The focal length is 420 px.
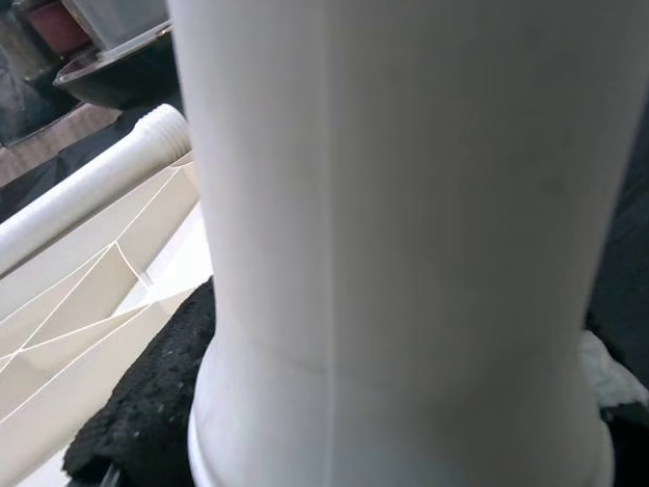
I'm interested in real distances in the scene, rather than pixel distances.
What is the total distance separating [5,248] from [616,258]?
0.387m

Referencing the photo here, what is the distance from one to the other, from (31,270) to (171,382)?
32.1 cm

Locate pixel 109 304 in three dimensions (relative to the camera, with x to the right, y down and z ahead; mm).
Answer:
(-141, 40, 280)

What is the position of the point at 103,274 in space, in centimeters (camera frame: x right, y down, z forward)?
(-14.9, 2.1, 28.8)

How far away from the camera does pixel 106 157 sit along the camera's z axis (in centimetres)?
34.8

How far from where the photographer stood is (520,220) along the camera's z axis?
4.8 cm

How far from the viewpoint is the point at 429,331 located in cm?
4.8

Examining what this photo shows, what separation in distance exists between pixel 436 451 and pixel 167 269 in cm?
26.8

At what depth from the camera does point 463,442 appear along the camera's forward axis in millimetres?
50

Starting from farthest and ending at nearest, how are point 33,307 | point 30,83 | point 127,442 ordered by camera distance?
point 30,83, point 33,307, point 127,442

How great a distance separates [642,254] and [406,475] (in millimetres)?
172

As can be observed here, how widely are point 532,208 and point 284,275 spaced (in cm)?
2.9

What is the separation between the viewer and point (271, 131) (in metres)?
0.046

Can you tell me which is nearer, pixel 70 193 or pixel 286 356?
pixel 286 356

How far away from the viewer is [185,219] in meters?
0.329

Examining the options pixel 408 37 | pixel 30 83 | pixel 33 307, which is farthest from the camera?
pixel 30 83

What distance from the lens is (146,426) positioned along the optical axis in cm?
6.2

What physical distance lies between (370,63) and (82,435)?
0.064m

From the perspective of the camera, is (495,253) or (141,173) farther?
(141,173)

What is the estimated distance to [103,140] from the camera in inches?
24.51

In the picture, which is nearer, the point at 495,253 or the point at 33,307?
the point at 495,253

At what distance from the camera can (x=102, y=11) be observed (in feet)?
2.089

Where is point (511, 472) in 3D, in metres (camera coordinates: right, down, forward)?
(0.023, 0.028, 0.051)
